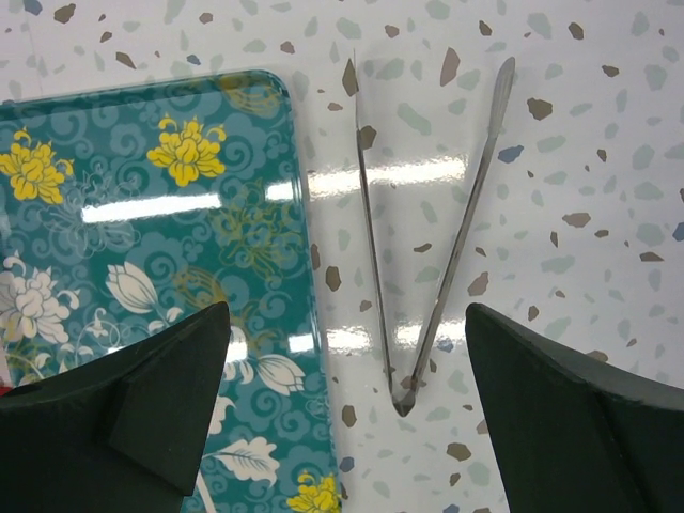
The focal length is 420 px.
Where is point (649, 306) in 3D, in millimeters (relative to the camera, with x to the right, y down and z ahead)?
(236, 34, 328)

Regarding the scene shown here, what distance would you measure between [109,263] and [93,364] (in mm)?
290

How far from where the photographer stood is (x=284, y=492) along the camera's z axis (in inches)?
14.40

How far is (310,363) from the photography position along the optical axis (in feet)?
1.139

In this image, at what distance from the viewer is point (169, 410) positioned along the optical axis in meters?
0.100

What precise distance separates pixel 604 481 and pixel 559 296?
28.9 cm

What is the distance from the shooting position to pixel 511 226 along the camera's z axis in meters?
0.325

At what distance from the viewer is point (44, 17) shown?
321 millimetres

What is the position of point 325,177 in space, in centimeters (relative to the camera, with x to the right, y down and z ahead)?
(-1.9, -6.6, 32.8)

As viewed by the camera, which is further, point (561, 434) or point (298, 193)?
point (298, 193)

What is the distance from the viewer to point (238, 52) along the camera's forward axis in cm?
31.7

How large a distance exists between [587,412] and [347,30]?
1.027ft

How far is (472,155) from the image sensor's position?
319 millimetres

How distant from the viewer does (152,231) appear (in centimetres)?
33.7

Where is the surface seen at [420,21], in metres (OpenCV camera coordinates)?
(0.052, -0.178, 0.307)

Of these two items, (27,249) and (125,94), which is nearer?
(125,94)

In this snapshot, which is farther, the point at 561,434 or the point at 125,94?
the point at 125,94

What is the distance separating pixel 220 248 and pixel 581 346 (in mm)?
301

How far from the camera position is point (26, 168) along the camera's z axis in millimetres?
335

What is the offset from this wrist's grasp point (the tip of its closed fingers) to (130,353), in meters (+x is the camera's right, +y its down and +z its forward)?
(-0.049, 0.003, -0.053)

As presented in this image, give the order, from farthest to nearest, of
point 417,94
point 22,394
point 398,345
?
point 398,345 → point 417,94 → point 22,394

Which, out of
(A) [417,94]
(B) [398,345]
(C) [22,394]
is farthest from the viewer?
(B) [398,345]

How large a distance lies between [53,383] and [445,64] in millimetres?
314

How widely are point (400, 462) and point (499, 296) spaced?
0.543ft

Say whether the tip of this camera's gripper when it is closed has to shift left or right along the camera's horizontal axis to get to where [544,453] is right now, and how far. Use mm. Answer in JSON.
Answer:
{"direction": "right", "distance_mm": 43}

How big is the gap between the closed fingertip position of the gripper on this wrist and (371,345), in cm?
20.4

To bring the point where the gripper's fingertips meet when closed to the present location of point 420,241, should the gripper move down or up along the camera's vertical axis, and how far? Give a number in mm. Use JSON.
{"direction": "up", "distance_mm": 35}
